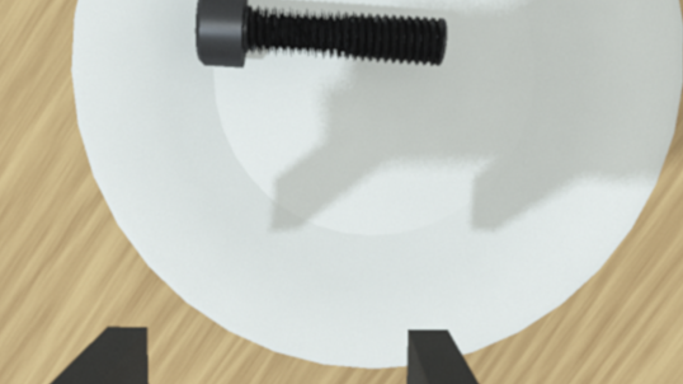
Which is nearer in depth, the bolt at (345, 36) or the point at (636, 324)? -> bolt at (345, 36)
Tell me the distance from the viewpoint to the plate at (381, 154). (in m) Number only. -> 0.228
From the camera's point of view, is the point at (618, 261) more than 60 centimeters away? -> No.
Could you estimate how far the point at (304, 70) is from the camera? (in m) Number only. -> 0.222
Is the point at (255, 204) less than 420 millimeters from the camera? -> Yes.
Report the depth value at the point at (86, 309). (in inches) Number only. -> 9.2
